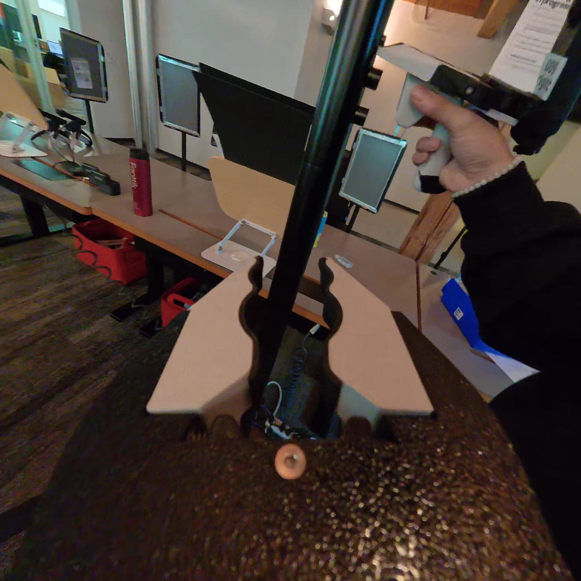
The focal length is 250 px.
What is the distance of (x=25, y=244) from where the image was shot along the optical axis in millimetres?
1731

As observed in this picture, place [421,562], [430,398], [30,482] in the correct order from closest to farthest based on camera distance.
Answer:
[421,562], [430,398], [30,482]

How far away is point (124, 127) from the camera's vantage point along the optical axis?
4.146 metres

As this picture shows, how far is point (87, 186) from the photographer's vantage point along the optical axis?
3.548 feet

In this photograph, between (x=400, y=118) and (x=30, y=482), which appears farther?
(x=30, y=482)

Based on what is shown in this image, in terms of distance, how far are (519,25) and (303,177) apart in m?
1.496

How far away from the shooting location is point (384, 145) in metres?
1.101

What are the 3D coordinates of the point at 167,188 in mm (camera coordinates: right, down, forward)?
(-599, -505, 1247)

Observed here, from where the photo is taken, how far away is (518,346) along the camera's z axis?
0.291 m

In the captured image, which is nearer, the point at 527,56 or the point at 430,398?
the point at 430,398

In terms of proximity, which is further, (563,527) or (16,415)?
(16,415)

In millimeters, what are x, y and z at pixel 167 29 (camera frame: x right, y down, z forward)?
(-1622, -3482, 3339)

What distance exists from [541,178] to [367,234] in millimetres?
2864

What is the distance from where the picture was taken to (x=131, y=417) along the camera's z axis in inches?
2.45

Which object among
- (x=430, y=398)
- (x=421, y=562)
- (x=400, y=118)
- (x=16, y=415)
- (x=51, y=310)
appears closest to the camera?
(x=421, y=562)

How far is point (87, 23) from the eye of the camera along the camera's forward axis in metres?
3.175

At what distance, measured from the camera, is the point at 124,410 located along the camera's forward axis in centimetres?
6.3

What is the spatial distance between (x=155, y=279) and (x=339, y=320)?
1.679 m

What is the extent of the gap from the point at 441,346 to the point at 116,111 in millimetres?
5336

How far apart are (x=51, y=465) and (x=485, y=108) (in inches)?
56.84

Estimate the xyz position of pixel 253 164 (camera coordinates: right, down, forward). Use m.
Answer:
(-0.102, -0.356, 0.707)

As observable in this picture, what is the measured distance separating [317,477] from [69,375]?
1.522 metres

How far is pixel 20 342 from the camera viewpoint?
1210 mm
